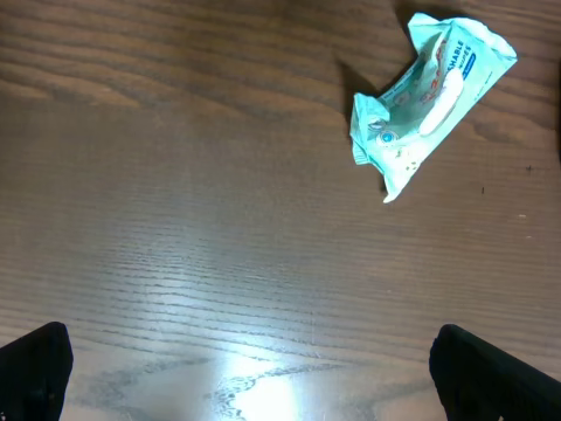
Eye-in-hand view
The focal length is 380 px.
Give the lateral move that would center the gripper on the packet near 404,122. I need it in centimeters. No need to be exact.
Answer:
Right 10 cm.
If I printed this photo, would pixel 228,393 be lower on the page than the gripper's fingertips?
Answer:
Yes.
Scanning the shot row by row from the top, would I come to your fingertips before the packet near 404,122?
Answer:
No.
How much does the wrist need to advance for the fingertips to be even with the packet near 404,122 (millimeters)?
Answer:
Approx. 167 mm.
